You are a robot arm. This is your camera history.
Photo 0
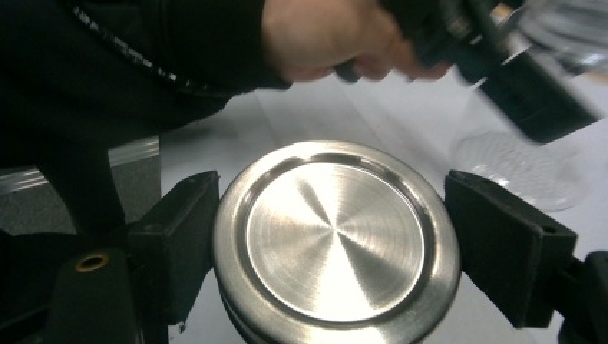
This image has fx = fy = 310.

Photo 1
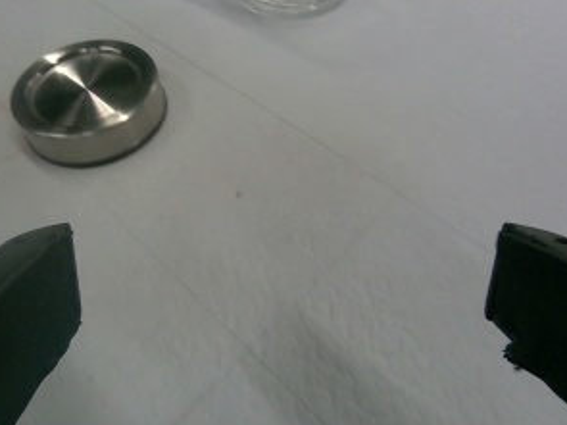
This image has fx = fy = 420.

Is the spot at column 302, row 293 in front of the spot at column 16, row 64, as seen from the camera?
Yep.
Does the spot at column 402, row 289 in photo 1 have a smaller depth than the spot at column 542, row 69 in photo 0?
Nope.
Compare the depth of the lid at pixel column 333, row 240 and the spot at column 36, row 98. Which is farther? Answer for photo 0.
The spot at column 36, row 98.
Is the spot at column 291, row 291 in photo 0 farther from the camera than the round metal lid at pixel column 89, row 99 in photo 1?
Nope.
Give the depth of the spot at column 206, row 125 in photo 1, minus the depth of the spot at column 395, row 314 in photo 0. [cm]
13.9 centimetres.
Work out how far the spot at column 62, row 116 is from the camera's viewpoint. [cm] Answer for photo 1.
18.6 centimetres.
